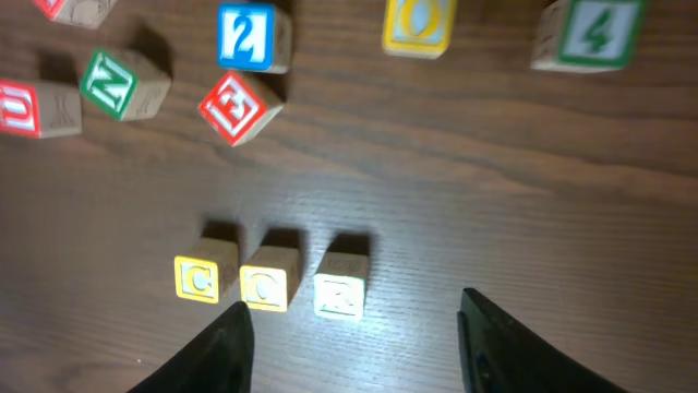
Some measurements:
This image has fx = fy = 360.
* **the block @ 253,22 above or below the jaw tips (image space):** above
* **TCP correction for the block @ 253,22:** left 1.8 inches, up 3.0 inches
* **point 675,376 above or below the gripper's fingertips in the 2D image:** below
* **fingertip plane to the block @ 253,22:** 4.9 inches
